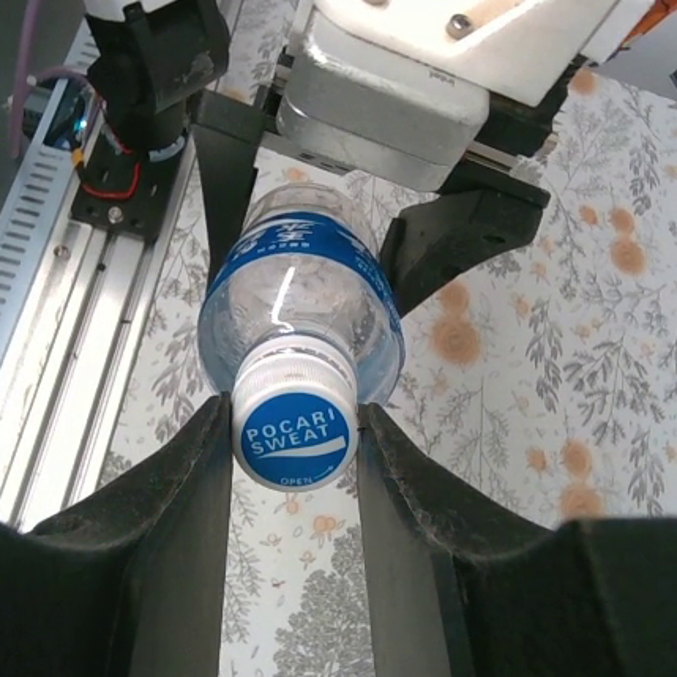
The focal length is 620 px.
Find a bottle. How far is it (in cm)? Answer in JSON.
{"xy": [299, 338], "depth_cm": 15.5}
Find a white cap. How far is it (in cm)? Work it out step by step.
Location: (295, 384)
Opposite edges: (232, 413), (355, 413)
Apparent size = 355 - 232 = 123 px
Physical size ~ 2.8 cm
Depth = focal length * physical size / apparent size = 620 * 2.8 / 123 = 14.1 cm
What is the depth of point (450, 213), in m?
0.210
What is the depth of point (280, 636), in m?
0.409
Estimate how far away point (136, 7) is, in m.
0.379
